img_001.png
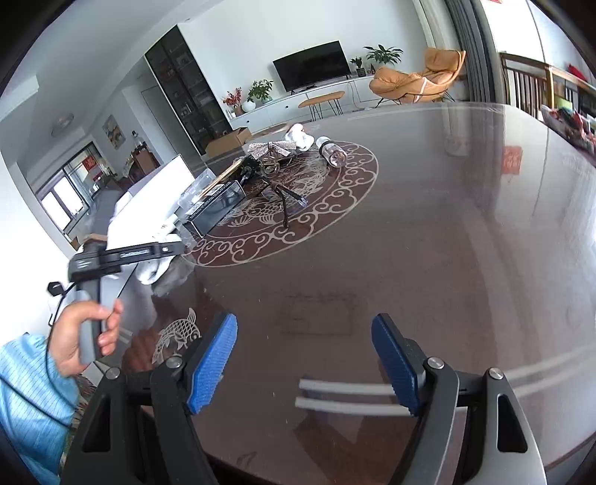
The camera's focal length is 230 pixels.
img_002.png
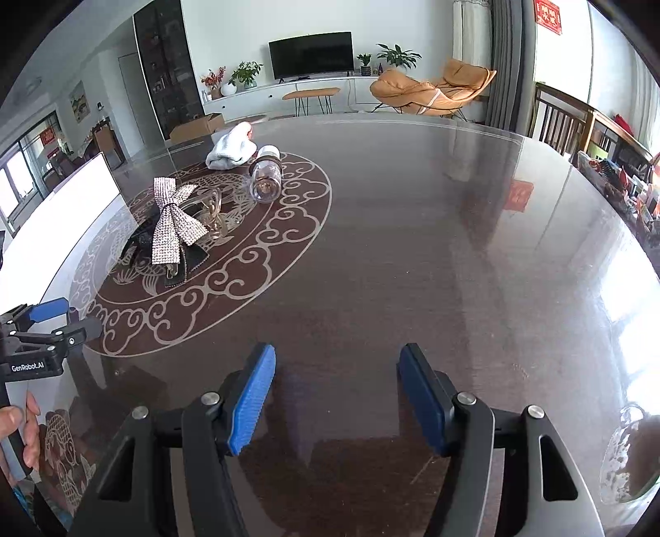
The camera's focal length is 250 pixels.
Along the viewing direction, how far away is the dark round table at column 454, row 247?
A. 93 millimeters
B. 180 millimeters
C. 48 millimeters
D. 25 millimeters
B
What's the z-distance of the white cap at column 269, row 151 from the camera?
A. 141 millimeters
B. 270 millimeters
B
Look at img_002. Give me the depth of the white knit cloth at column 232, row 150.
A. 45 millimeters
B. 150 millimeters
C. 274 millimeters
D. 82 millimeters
C
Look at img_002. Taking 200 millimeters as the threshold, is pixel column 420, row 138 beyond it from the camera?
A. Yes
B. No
A
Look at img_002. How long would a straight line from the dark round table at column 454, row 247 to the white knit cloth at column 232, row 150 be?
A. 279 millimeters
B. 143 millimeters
A
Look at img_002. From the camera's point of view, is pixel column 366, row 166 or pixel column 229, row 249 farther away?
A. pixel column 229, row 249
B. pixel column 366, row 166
B
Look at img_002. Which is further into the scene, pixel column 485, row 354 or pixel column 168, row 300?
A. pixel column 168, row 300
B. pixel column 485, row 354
A
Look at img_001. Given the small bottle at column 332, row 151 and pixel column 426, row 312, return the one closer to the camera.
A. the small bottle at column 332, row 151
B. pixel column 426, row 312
B
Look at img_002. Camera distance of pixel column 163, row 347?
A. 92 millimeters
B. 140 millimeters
B
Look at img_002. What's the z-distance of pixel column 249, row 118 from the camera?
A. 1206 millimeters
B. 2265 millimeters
B
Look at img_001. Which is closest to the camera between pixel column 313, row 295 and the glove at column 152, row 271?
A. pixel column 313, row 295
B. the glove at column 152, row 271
A
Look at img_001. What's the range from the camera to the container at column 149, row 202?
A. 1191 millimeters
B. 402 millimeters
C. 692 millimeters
B
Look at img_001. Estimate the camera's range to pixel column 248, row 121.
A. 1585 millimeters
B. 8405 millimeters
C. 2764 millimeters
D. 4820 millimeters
C
